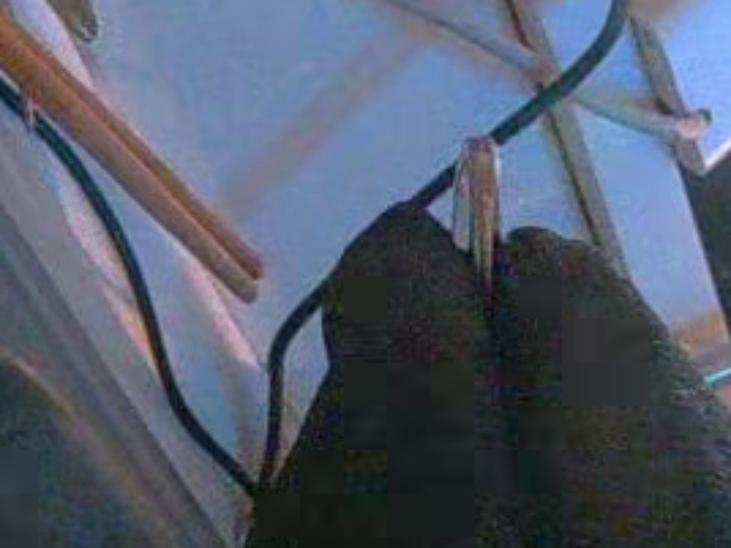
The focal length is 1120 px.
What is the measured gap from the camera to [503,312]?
85mm

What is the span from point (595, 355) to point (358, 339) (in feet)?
0.05

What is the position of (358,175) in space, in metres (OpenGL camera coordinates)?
(-0.003, 0.039, -0.433)

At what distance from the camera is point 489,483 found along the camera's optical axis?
0.215 ft

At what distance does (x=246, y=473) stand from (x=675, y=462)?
16.95 inches

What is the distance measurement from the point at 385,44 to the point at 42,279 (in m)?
0.15

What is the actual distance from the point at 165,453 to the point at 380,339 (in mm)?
352

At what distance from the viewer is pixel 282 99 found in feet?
1.37

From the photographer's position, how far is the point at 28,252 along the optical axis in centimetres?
35.5

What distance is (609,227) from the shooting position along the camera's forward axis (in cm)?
45.6

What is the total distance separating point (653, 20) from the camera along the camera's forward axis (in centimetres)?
40.3

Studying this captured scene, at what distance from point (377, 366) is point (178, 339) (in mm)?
386

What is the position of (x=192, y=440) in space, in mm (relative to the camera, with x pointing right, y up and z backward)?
(-68, -65, -446)

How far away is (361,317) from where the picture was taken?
3.17 inches

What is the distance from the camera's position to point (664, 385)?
7.1cm

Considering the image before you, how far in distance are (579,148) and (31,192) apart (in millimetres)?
207

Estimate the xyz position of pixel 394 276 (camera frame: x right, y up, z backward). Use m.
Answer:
(0.002, 0.000, -0.085)

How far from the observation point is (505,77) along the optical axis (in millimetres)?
419
